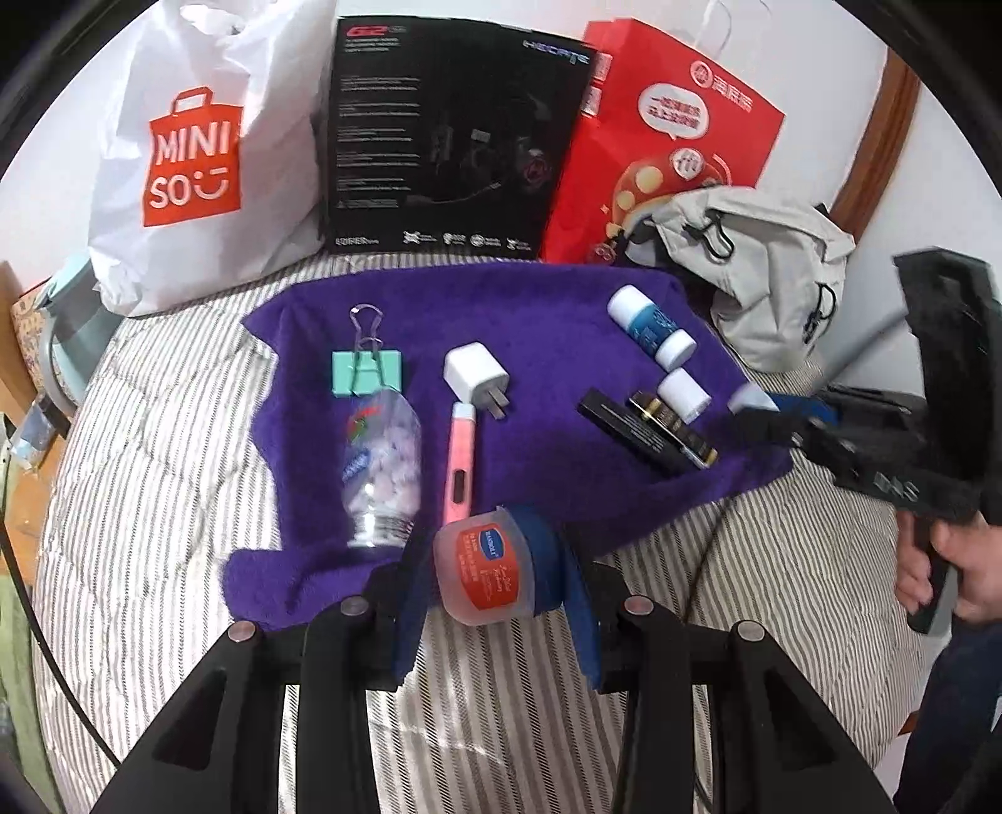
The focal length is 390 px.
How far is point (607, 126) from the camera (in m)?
0.239
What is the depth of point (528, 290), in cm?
29.6
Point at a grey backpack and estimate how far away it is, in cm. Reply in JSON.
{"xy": [764, 270], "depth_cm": 27.0}
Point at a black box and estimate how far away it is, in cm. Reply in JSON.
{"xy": [451, 138], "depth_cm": 24.7}
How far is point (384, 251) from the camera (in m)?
0.326
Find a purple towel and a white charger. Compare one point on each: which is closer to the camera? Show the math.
Purple towel: pixel (552, 351), depth ≈ 27.9 cm
White charger: pixel (476, 376), depth ≈ 21.5 cm
Depths: 21.5 < 27.9
Answer: white charger
